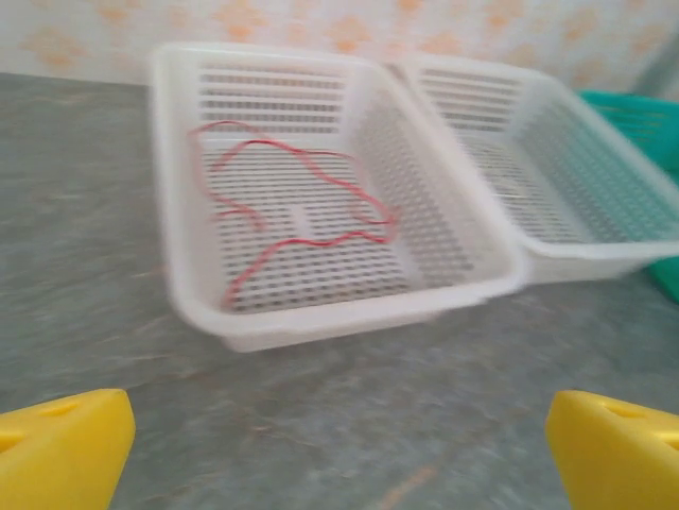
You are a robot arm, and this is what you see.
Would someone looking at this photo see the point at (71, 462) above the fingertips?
no

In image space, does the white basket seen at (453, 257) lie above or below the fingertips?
above

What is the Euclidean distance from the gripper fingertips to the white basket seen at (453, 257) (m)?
0.309

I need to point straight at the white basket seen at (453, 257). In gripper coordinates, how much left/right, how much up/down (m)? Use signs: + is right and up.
0.104, -0.096

